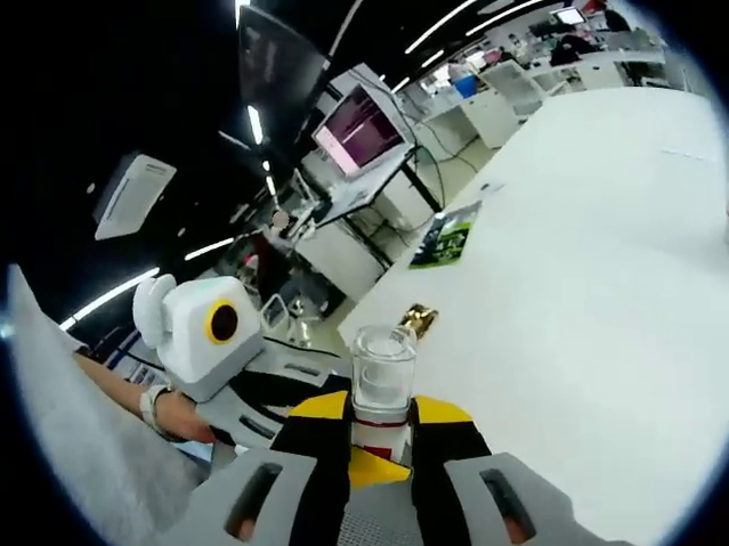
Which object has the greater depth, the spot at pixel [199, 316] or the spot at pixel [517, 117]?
That would be the spot at pixel [517, 117].
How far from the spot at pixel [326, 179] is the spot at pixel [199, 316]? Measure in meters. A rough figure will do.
My estimate is 5.2 metres.
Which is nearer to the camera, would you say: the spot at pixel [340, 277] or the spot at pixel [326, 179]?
Pretty sure it's the spot at pixel [340, 277].
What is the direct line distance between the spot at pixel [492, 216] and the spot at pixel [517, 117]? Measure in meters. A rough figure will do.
Somewhere around 1.9 metres.
